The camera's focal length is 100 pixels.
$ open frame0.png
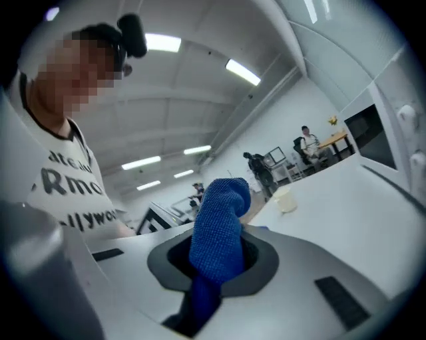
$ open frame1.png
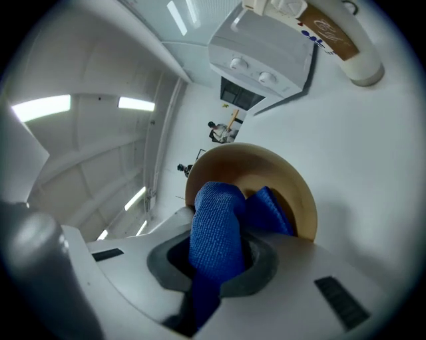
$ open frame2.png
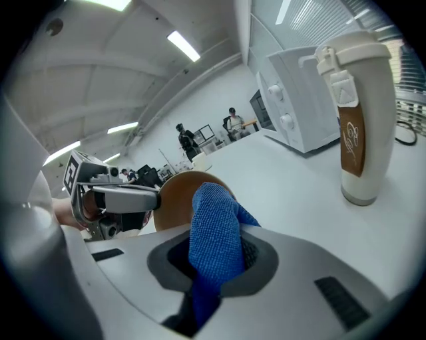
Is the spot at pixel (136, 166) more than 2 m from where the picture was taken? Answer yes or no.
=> Yes
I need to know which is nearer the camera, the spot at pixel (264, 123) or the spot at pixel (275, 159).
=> spot at pixel (275, 159)
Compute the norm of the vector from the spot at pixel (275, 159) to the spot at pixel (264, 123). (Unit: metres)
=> 0.23
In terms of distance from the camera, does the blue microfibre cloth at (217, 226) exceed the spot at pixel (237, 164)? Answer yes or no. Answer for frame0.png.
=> No
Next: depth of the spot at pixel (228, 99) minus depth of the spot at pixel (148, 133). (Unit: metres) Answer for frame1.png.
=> -2.87
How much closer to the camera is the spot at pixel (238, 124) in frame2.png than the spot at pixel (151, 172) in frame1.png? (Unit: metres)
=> 1.23
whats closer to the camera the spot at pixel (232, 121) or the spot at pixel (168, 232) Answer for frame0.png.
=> spot at pixel (168, 232)
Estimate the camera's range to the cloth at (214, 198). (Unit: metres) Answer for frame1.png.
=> 0.08
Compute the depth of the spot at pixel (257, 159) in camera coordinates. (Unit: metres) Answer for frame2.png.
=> 0.35
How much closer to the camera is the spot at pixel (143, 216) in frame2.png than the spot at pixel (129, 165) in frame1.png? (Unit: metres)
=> 3.07
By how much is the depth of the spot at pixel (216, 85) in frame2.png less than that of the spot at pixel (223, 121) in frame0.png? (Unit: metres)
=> 1.37
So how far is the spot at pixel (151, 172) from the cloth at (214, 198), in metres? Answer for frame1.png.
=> 4.89
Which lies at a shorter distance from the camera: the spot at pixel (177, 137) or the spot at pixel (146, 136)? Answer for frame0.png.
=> spot at pixel (146, 136)
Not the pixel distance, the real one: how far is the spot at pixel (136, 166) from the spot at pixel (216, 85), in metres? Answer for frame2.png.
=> 6.34
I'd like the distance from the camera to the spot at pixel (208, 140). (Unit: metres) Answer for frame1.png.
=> 3.66
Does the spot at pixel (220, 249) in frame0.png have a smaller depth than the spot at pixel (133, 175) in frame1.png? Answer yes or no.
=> Yes
